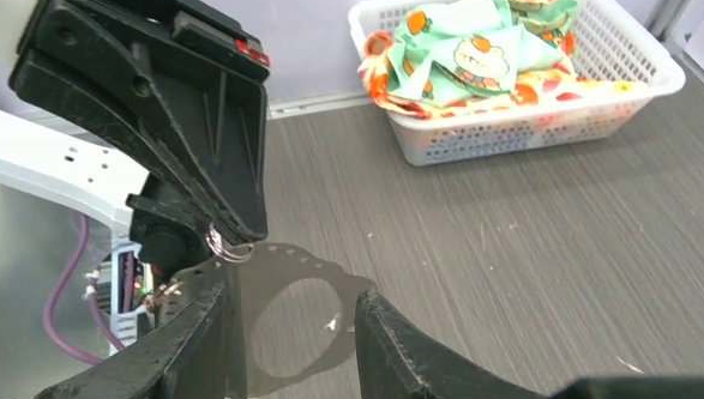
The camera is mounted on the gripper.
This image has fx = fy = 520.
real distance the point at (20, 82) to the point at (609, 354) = 54.4 cm
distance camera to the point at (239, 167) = 23.4 cm
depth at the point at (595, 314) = 55.4 cm
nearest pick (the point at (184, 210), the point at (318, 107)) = The point at (184, 210)
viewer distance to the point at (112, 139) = 22.4 cm
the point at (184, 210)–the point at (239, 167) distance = 23.8 cm
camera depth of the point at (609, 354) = 52.6 cm
